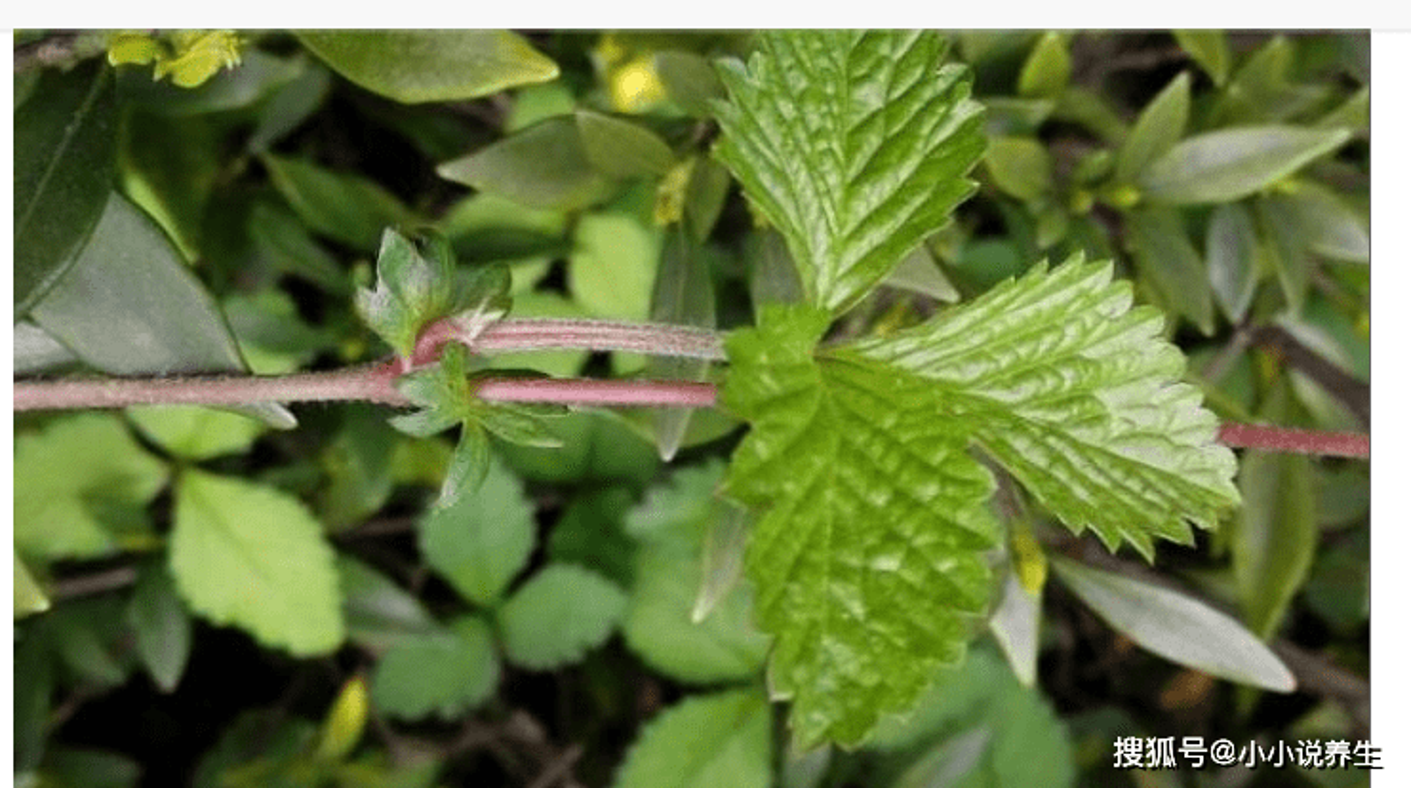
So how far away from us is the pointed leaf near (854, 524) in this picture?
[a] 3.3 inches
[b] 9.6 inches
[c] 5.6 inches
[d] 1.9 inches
b
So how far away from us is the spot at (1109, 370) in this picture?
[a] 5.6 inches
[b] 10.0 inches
b
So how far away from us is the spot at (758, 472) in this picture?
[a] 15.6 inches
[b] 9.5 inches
b
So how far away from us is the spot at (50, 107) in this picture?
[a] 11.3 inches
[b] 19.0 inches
a
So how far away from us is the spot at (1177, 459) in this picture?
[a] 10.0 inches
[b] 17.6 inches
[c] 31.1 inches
a
